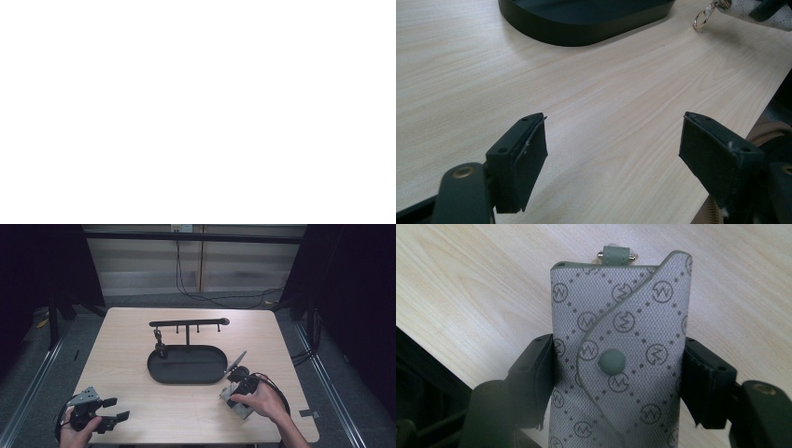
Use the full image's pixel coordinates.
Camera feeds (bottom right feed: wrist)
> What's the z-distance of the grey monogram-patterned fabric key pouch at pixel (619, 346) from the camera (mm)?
76 mm
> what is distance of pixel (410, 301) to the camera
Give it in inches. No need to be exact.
6 in
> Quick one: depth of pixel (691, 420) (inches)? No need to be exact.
6 in
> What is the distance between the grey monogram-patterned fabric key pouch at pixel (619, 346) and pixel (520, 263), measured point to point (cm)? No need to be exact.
11 cm
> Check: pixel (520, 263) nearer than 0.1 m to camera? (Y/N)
N
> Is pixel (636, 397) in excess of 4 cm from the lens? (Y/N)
Y
